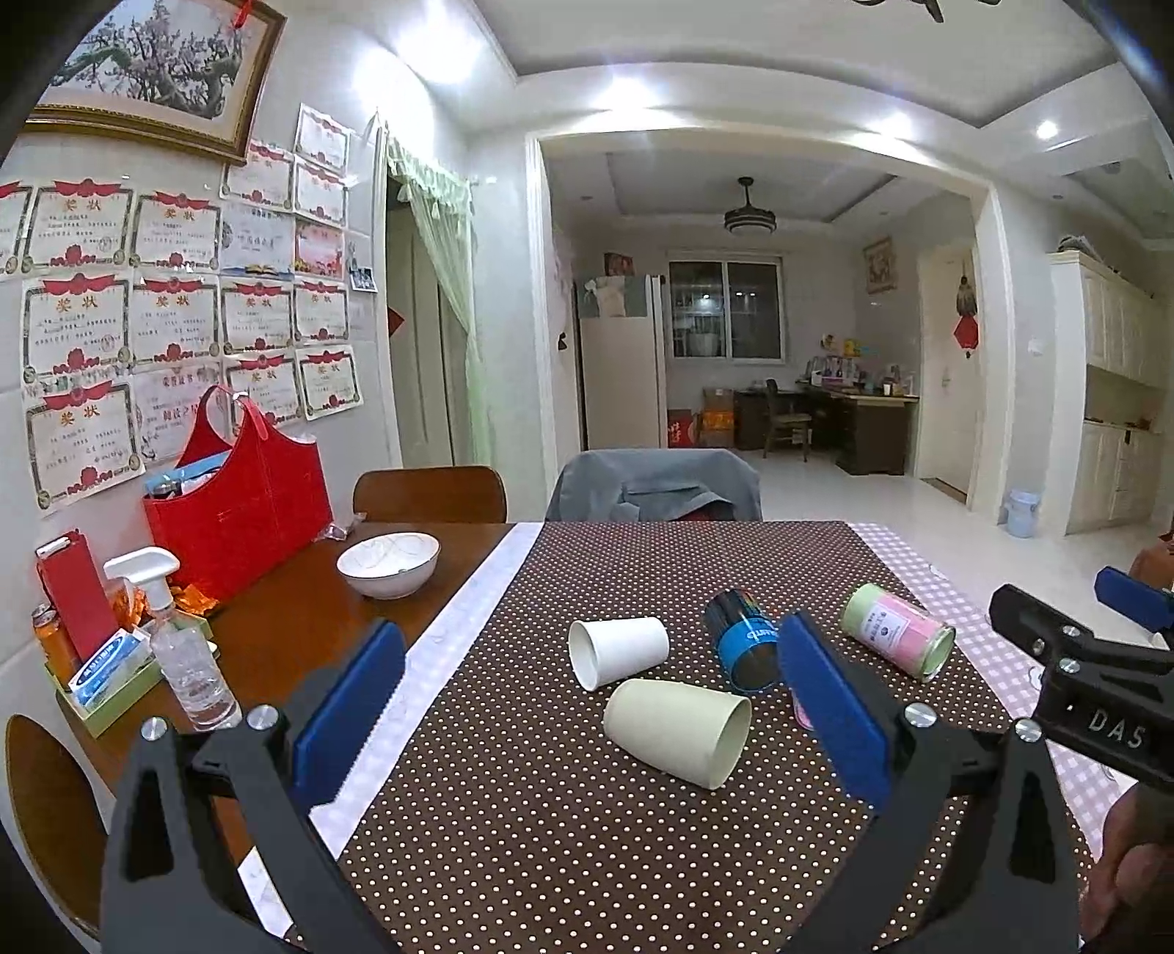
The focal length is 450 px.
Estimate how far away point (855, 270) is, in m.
4.204
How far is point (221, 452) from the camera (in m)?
0.773
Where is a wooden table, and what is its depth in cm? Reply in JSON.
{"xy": [307, 623], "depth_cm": 54.6}
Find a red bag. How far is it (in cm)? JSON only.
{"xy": [238, 505], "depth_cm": 64.0}
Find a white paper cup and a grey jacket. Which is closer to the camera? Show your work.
White paper cup: pixel (617, 649), depth: about 42.0 cm
Grey jacket: pixel (652, 492), depth: about 109.0 cm
Compare the depths: 42.0 < 109.0
Answer: white paper cup
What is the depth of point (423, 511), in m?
1.076
